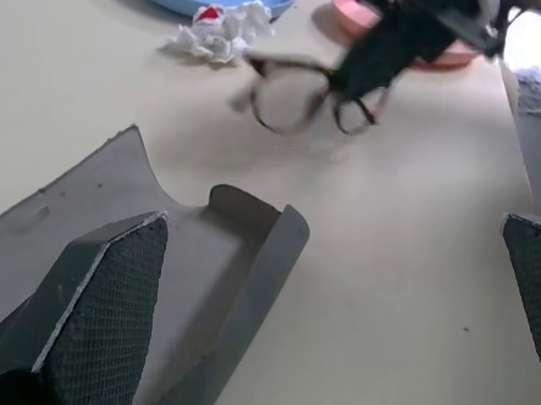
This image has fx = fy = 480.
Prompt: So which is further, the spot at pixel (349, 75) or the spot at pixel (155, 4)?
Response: the spot at pixel (155, 4)

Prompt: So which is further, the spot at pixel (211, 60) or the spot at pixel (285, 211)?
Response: the spot at pixel (211, 60)

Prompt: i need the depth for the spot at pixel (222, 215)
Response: 0.269 metres

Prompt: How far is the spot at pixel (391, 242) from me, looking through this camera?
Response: 0.284 metres

